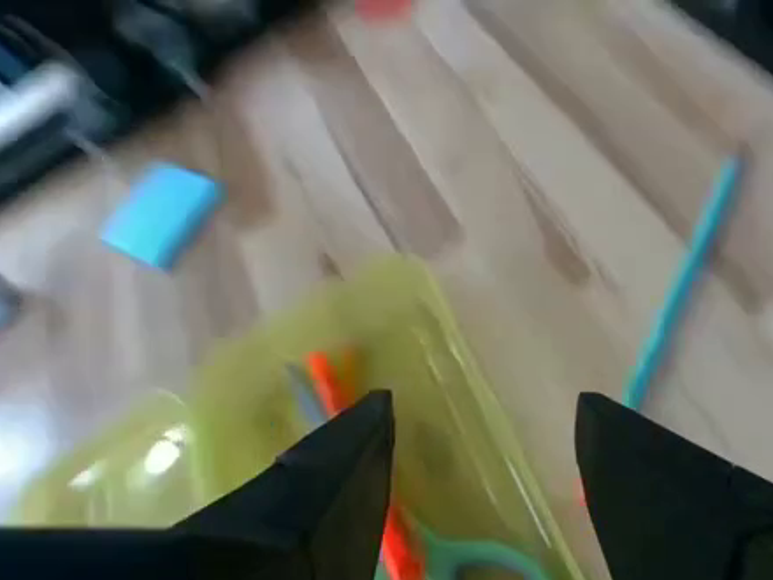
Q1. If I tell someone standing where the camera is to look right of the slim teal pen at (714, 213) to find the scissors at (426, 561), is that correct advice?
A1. no

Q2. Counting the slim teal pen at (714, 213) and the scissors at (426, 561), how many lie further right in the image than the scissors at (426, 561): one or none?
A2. one

